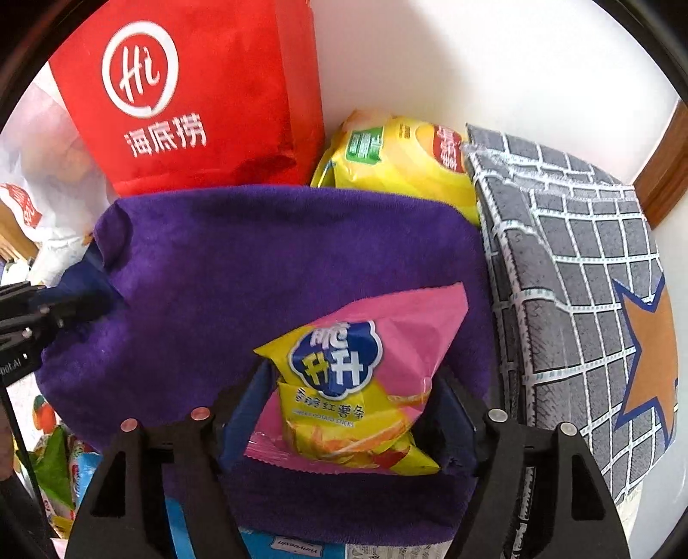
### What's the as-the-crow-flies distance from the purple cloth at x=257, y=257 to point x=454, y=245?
Roughly 0.136 m.

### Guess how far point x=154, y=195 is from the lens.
I'd estimate 0.179 m.

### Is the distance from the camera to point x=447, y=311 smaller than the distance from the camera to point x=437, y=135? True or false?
true

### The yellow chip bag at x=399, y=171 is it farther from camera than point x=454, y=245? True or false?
true

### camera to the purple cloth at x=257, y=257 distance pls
The depth is 0.183 m.

